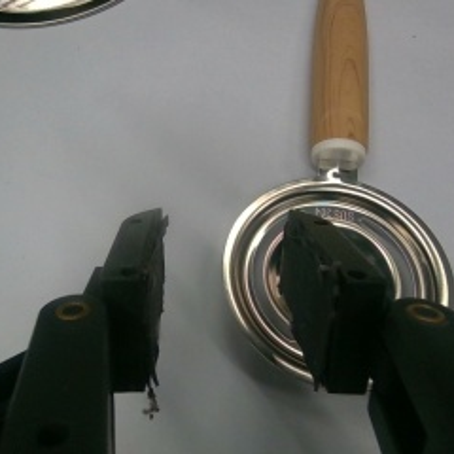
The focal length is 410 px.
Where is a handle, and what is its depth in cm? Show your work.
Pixel: (341, 33)
Endpoints: (313, 85), (367, 85)
Span in the image = 367 - 313 = 54 px
Actual span ≈ 2.1 cm
Depth = focal length * actual span / span in the image = 410 * 2.1 / 54 = 15.9 cm
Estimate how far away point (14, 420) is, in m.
0.050
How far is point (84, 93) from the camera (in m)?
0.191
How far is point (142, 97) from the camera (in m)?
0.189
